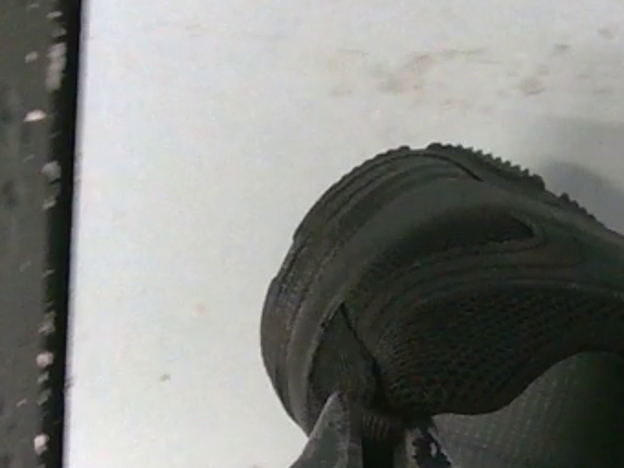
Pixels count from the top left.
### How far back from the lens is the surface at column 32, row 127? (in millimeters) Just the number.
272

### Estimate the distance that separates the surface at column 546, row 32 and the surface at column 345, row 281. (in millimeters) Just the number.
118

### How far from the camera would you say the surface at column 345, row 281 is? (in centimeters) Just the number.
16.0

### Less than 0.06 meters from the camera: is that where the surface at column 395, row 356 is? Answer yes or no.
No

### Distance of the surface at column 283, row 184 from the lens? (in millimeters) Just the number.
258

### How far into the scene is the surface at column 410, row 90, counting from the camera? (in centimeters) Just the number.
24.5

